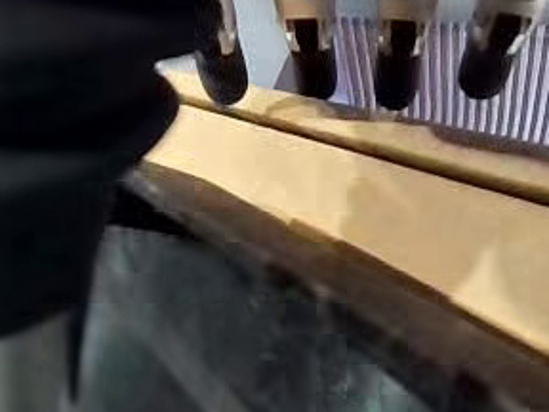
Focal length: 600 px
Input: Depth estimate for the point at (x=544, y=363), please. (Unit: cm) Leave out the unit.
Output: 9.1
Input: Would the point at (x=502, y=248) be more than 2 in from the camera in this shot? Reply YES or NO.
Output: YES
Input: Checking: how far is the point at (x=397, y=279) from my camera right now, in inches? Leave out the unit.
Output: 4.4
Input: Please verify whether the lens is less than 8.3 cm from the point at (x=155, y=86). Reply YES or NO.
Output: YES
